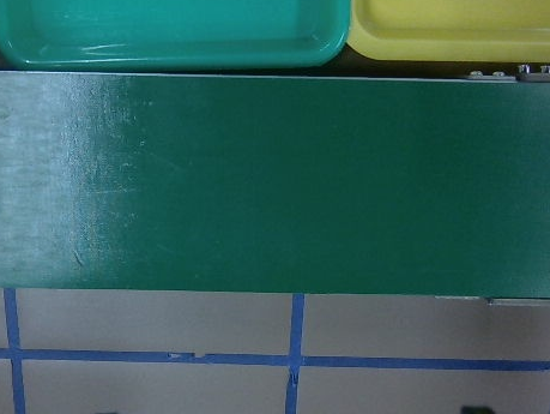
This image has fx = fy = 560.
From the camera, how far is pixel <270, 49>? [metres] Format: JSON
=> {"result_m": 0.40}
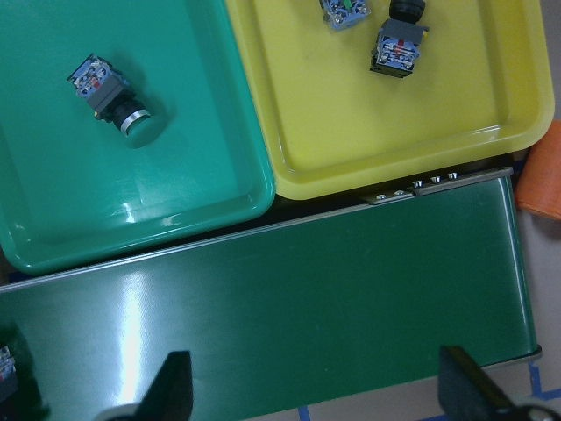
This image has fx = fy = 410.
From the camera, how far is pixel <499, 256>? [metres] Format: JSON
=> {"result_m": 0.33}
